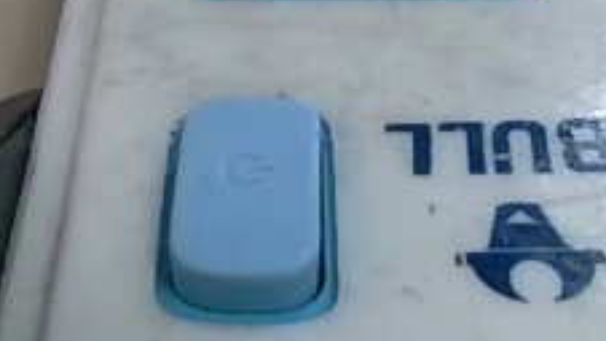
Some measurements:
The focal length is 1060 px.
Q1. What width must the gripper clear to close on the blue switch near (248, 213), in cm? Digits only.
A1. 1.2

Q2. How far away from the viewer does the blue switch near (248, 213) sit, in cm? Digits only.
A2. 7.4

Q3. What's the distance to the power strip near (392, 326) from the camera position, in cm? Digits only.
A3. 7.1

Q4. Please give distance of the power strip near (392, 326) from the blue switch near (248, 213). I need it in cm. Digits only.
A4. 1.2

